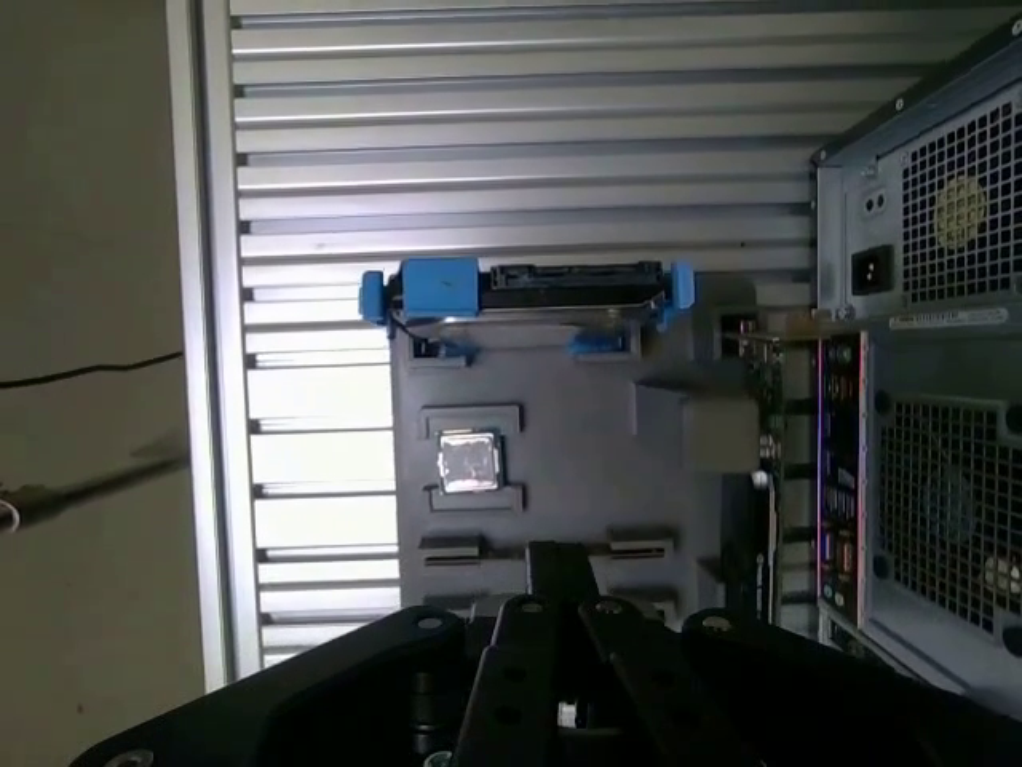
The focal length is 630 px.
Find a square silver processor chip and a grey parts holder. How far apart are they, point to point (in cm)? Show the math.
Square silver processor chip: at (468, 460), depth ≈ 36.0 cm
Grey parts holder: at (559, 424), depth ≈ 37.1 cm
Gap across the image ≈ 5.6 cm
Depth gap = 37.1 - 36.0 = 1.1 cm
Distance = √(gap across the image² + depth gap²) = √(5.6² + 1.1²) = 5.7 cm
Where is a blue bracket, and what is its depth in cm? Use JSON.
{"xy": [441, 288], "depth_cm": 21.7}
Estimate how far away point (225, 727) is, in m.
0.08
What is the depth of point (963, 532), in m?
0.26
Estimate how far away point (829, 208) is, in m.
0.36
